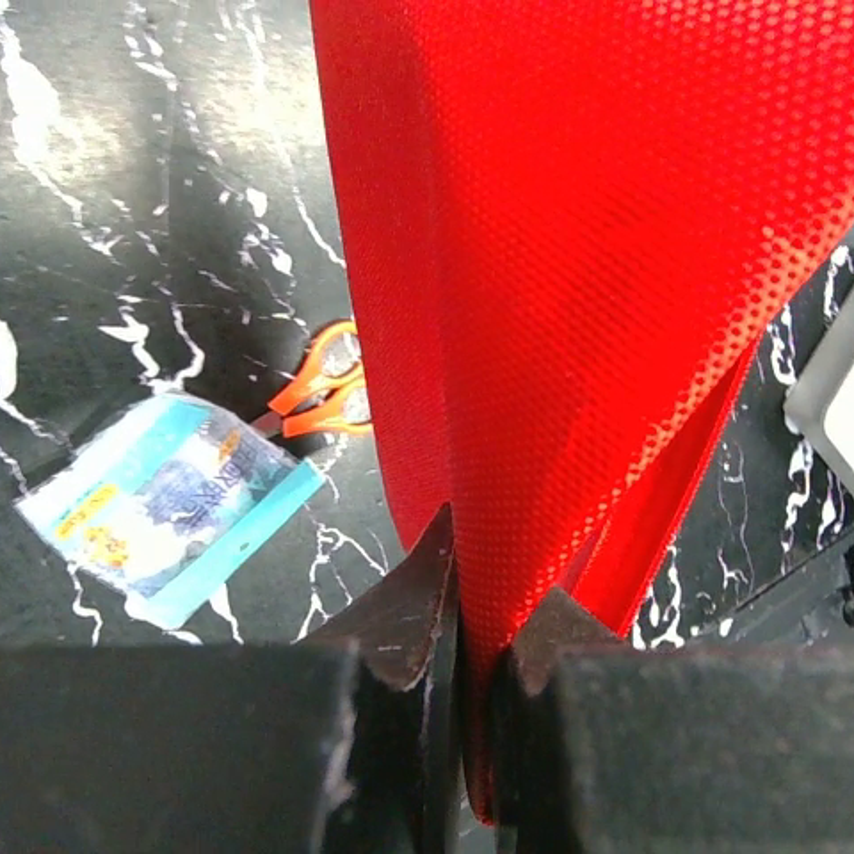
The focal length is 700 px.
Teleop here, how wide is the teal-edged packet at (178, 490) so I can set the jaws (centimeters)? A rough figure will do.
Approximately 7cm.
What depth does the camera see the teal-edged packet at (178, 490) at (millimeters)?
Approximately 236mm.
